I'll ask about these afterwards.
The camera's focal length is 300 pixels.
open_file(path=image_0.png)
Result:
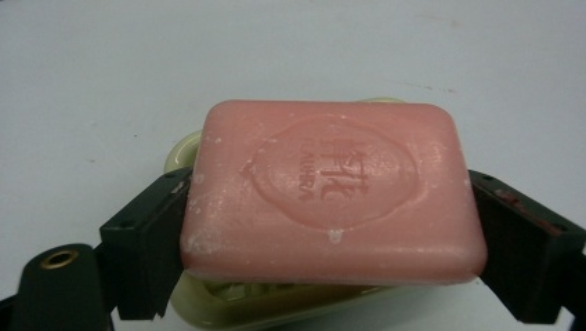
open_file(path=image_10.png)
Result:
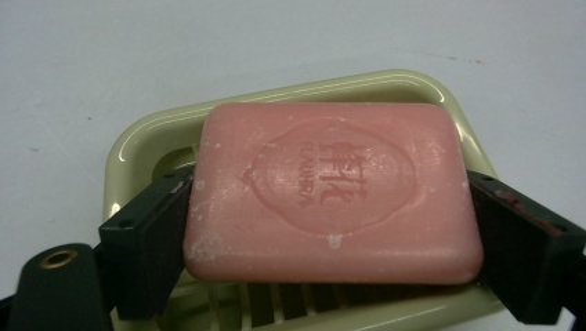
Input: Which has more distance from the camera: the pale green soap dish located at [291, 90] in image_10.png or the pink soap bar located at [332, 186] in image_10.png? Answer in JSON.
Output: {"estimate": "pale green soap dish"}
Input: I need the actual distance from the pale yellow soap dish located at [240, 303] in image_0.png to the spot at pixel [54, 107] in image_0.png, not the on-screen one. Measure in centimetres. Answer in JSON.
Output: {"estimate_cm": 18.0}
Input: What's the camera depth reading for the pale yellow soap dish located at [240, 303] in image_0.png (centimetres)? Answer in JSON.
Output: {"estimate_cm": 9.3}
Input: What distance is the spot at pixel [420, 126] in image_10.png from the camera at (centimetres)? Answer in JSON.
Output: {"estimate_cm": 7.8}
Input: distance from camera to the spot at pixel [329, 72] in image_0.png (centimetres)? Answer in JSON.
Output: {"estimate_cm": 19.9}
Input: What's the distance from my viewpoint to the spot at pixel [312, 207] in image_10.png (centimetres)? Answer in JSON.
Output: {"estimate_cm": 7.0}
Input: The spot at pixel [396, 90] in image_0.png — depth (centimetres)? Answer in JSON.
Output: {"estimate_cm": 19.1}
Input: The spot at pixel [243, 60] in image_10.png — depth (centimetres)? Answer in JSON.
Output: {"estimate_cm": 15.6}
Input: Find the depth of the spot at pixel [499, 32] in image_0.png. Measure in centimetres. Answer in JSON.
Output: {"estimate_cm": 21.9}
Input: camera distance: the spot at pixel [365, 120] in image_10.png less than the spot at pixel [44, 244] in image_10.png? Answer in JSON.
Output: {"estimate": true}
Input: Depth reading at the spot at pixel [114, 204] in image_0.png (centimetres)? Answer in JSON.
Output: {"estimate_cm": 15.4}
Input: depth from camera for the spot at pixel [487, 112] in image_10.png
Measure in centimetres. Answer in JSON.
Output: {"estimate_cm": 14.1}
